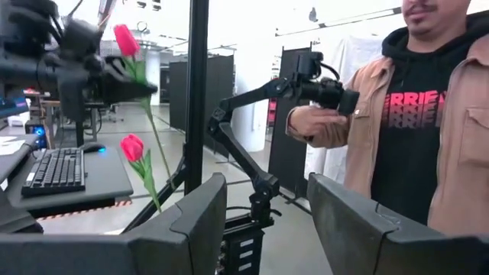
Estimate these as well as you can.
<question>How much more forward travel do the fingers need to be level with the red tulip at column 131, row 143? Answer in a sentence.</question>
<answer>The approach-axis offset between the TCP and the red tulip at column 131, row 143 is 35.4 centimeters.</answer>
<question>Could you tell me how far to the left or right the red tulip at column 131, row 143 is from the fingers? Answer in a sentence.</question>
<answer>The left/right displacement of the red tulip at column 131, row 143 relative to the tool tip is 23.7 centimeters to the left.</answer>
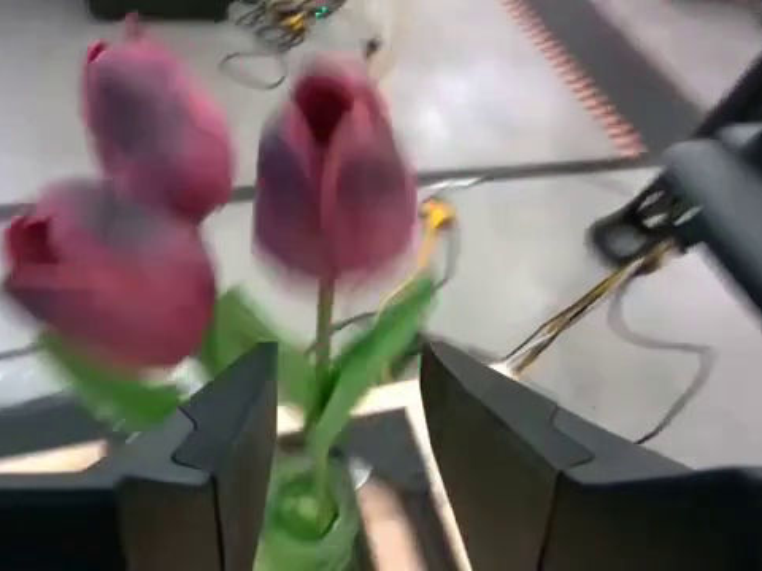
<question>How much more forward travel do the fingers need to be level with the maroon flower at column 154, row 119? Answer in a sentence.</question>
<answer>The approach-axis offset between the TCP and the maroon flower at column 154, row 119 is 2.1 centimeters.</answer>
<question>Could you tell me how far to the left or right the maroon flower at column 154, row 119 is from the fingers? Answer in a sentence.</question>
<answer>The left/right displacement of the maroon flower at column 154, row 119 relative to the tool tip is 4.5 centimeters to the left.</answer>
